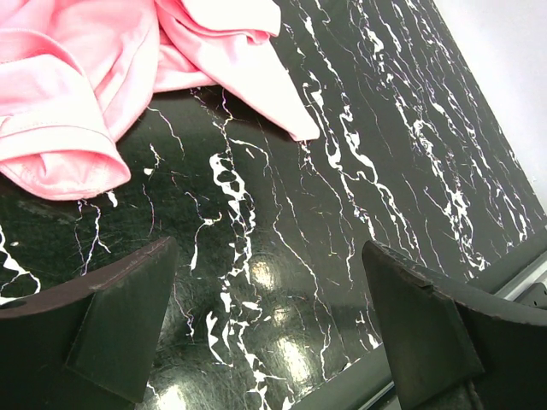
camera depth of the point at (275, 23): 319 mm
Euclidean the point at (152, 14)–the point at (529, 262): 590 mm
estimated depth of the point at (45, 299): 75 mm
